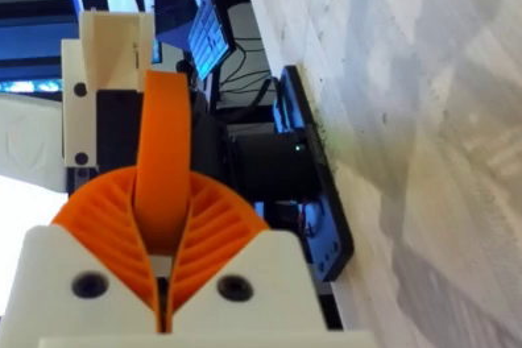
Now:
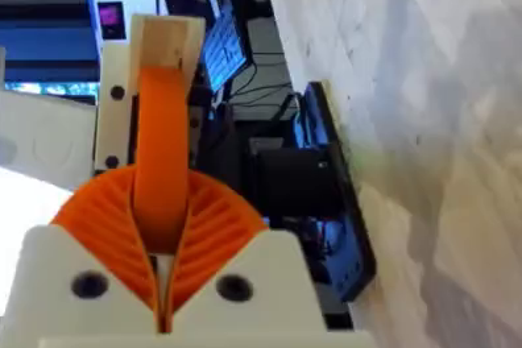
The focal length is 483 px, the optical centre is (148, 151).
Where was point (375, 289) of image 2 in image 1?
[352, 266]
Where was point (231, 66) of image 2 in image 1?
[215, 54]
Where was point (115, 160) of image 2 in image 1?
[84, 156]
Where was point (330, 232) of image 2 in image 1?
[310, 214]
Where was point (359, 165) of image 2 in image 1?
[333, 146]
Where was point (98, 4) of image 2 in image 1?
out of view
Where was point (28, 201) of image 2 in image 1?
[25, 199]
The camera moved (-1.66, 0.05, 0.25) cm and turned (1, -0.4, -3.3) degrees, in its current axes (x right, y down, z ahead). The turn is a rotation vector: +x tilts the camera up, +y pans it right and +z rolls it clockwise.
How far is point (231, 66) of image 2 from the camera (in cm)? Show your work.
Same point in image 1: (215, 54)
Lens distortion: small
Corrected for the turn = (215, 54) rotated by (-1, 0.4, 3.3) degrees = (223, 67)
Parallax in x = 223 − 231 = -8 px, too small to triangulate
Depth ≈ 117.7 cm
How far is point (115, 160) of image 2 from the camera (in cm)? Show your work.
Same point in image 1: (84, 156)
Lens distortion: small
Corrected for the turn = (84, 156) rotated by (-1, 0.4, 3.3) degrees = (87, 161)
Parallax in x = 87 − 115 = -28 px
Pixels from centre = 87 − 148 = -61 px
Depth = (focal length × move right − pixels from centre × move ahead) ÷ parallax = (483 × (-1.66) − (-61) × 0.25) ÷ (-28) = (-801.78 − (-15.25)) ÷ (-28) = -786.53 ÷ (-28) = 28.1 cm
